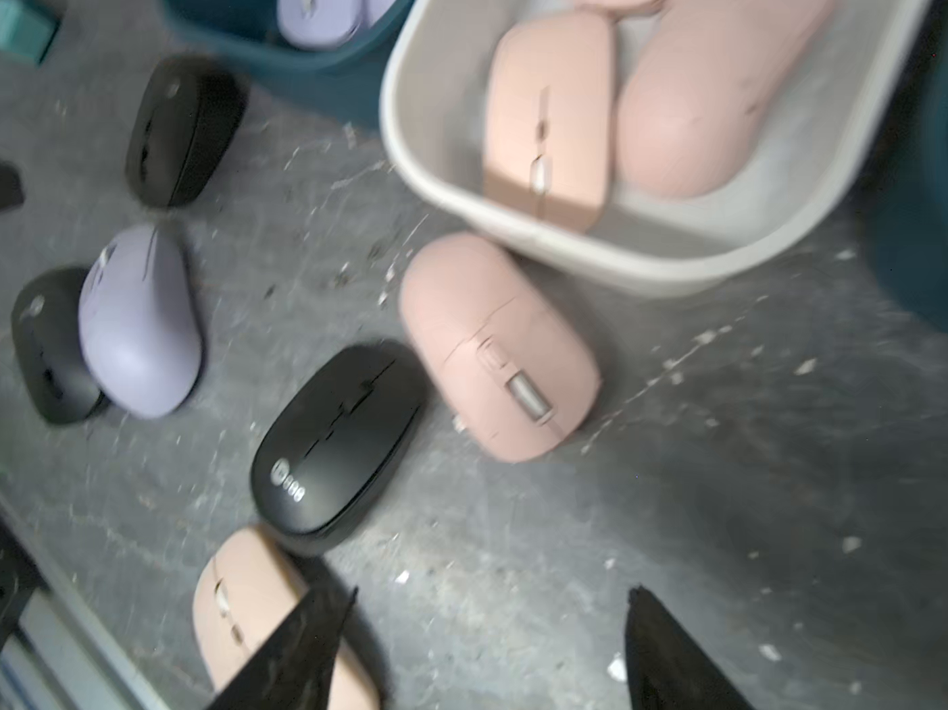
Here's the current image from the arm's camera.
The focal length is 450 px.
Q: Looking down the gripper's axis, how far ahead of the tips is the black mouse located at (331, 448)?
[A] 0.10 meters [B] 0.06 meters
A: [A]
Q: If the end effector travels 0.05 meters straight along where it's pointed, does it stop short of the pink mouse located at (507, 361)?
[A] Yes [B] No
A: [A]
Q: Left or right of the claw is the black mouse located at (331, 448)?
[A] left [B] right
A: [A]
